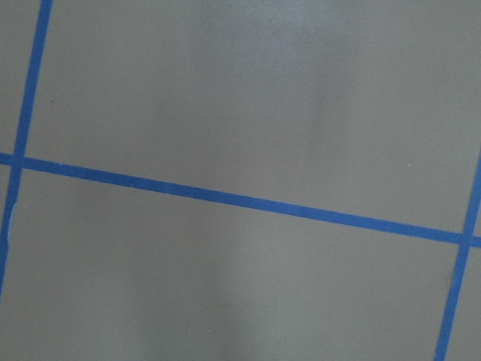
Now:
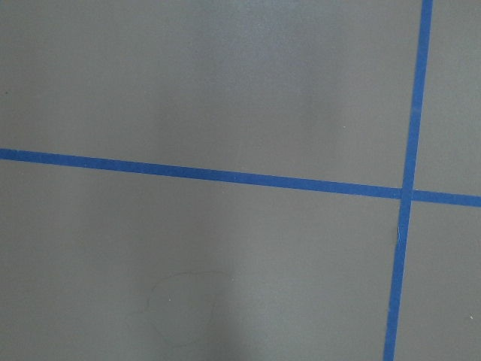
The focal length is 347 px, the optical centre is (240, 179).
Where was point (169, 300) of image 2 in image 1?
[205, 332]
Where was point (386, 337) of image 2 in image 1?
out of view
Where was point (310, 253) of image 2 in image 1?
[358, 294]
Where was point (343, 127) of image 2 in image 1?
[405, 163]
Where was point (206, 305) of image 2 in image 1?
[243, 340]
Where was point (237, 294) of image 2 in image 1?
[278, 331]
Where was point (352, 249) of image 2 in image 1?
[403, 293]
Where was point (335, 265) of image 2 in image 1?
[383, 308]
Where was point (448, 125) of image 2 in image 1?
out of view
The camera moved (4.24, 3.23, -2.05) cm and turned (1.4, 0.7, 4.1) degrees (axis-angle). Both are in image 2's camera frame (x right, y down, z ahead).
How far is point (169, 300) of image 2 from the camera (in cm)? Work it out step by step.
Same point in image 1: (205, 332)
Lens distortion: small
With the camera's turn undone = (205, 332) rotated by (-1.4, -0.7, -4.1) degrees = (212, 345)
Parallax in y = 345 - 300 = 45 px
Pixels from centre = 345 - 179 = 166 px
Depth = (focal length × move down - pixels from centre × move ahead) / parallax = (347 × 3.23 - 166 × (-2.05)) / 45 = (1120.81 - (-340.3)) / 45 = 1461.11 / 45 = 32.5 cm
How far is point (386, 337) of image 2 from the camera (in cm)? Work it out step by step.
Same point in image 1: out of view, so can't triangulate
Depth ≈ 33.1 cm
